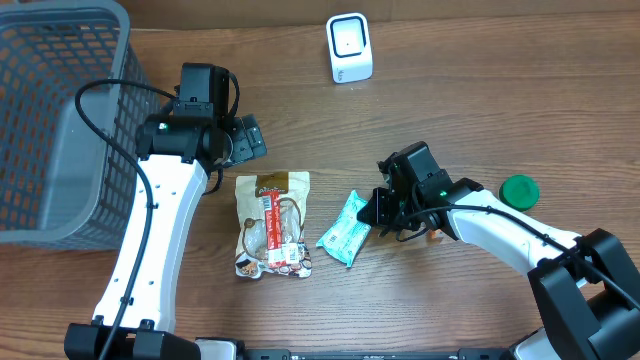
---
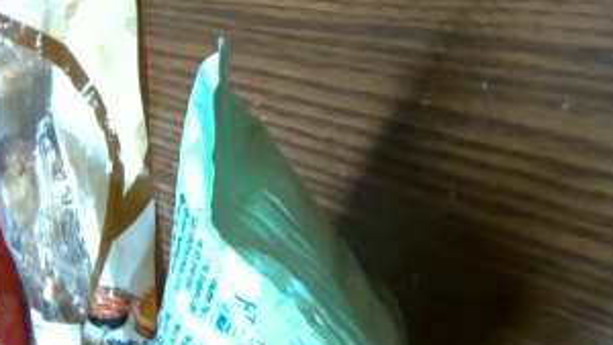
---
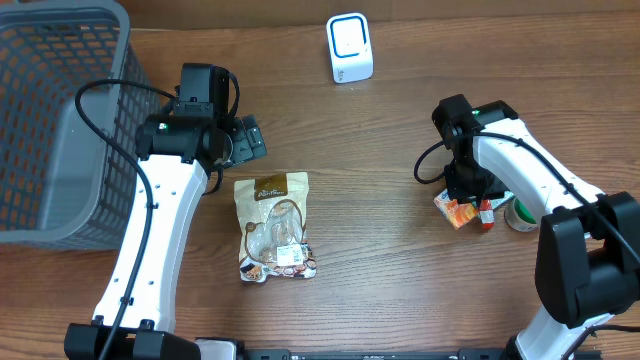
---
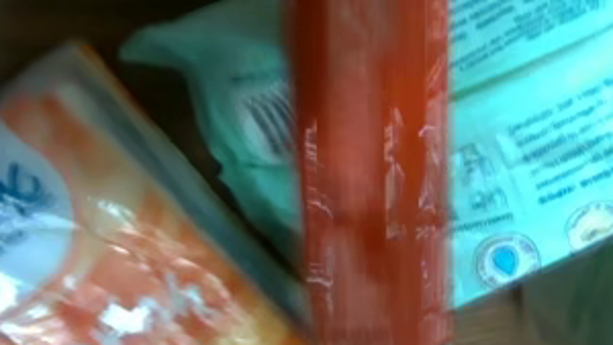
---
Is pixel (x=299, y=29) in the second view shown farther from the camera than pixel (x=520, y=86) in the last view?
Yep.

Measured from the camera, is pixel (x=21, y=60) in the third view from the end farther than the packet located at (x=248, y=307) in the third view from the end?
Yep.

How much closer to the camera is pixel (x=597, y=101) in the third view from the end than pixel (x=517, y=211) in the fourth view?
0.021 m.

